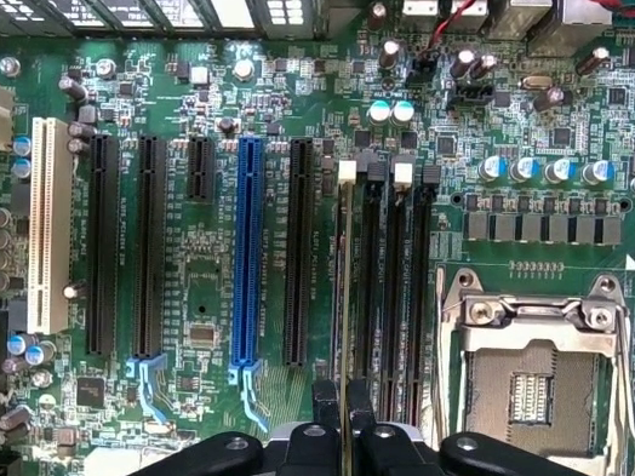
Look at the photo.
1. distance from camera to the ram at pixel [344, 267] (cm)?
18.6 cm
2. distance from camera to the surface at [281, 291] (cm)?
19.5 cm
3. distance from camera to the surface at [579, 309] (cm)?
18.8 cm
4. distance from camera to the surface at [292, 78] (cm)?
19.7 cm
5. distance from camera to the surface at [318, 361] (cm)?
19.3 cm
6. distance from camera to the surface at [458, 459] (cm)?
9.9 cm
